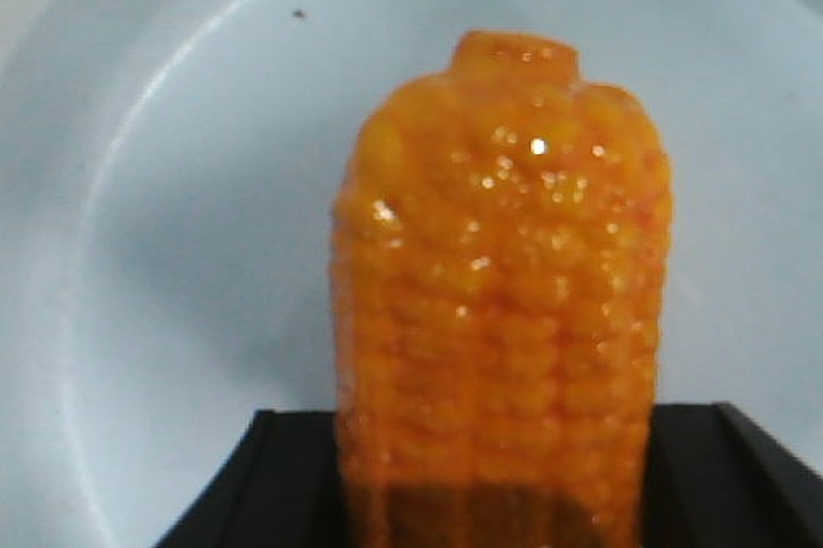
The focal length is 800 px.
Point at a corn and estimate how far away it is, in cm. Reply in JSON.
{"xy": [499, 239], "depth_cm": 8.9}
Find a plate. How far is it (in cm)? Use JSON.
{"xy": [164, 132], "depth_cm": 13.3}
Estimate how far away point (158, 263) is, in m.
0.14
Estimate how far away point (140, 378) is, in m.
0.14
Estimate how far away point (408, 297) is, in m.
0.09
